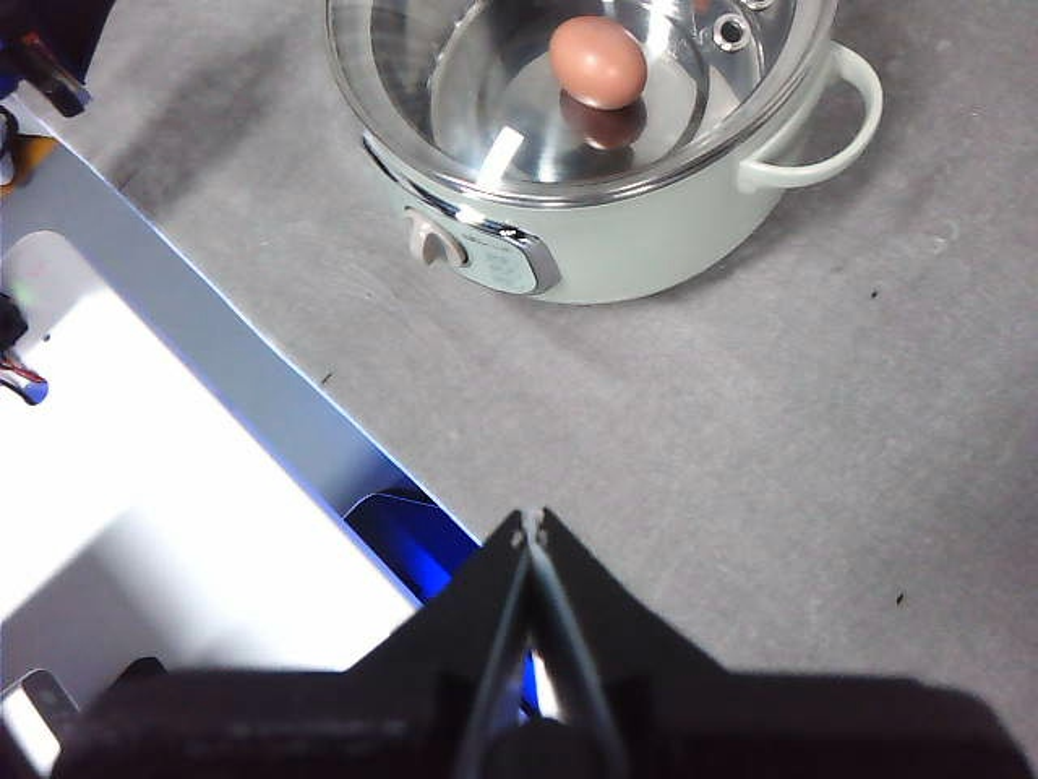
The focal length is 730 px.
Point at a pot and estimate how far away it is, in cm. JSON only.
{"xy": [633, 244], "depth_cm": 35.1}
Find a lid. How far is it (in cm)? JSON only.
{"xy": [487, 65], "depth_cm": 45.4}
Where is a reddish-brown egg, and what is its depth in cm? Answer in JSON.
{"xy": [596, 60], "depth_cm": 38.3}
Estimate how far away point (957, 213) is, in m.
0.42
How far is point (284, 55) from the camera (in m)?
0.53
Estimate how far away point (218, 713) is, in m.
0.05
